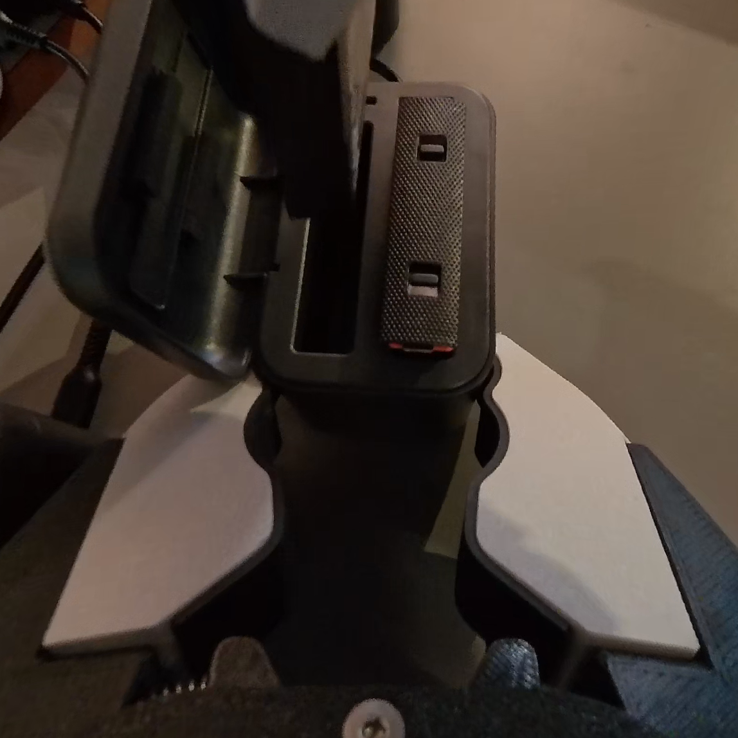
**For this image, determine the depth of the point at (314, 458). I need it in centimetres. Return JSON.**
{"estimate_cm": 14.3}

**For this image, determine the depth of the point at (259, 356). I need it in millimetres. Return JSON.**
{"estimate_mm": 102}

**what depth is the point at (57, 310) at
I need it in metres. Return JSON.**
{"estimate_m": 0.165}

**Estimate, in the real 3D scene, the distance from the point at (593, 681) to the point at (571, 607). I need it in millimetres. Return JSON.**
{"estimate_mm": 8}

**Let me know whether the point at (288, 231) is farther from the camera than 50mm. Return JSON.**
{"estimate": true}

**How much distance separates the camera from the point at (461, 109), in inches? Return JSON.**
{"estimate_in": 4.4}

